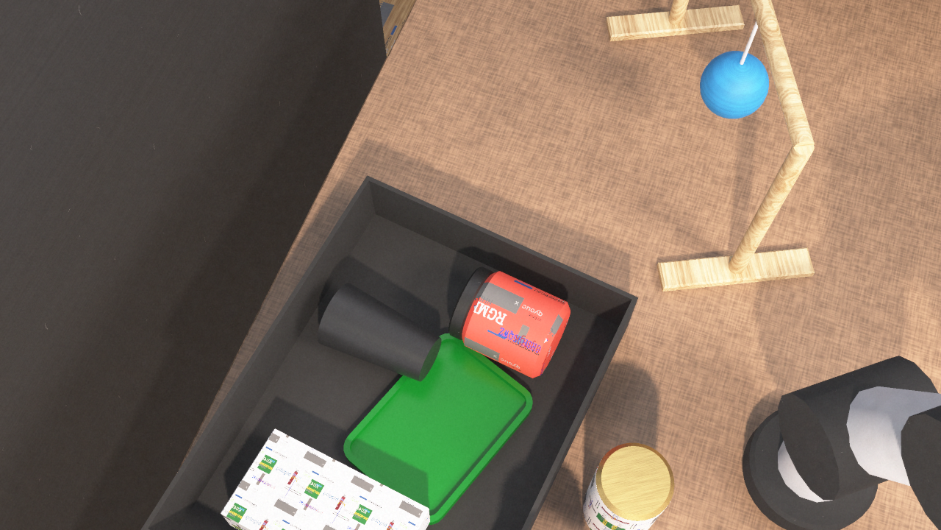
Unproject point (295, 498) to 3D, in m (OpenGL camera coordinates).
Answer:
(-0.157, -0.210, -0.895)

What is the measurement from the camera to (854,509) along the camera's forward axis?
35.82 inches

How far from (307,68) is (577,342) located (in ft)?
2.53

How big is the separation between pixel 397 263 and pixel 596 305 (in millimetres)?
215

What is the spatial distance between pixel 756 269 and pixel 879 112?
0.26m

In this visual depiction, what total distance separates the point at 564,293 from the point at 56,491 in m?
0.69

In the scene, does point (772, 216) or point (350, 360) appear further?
point (350, 360)

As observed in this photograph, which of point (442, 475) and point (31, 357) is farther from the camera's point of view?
point (31, 357)

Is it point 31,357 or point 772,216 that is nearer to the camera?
point 772,216

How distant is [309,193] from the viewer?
5.813 ft

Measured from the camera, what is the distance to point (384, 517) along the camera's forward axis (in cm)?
88.7

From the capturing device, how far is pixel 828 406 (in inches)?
30.74

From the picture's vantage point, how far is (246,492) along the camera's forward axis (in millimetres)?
897

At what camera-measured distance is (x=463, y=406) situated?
3.226ft

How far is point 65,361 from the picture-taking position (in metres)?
1.15

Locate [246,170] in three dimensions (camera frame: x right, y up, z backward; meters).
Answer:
(-0.331, 0.140, -1.473)

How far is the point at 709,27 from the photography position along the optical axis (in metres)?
1.18
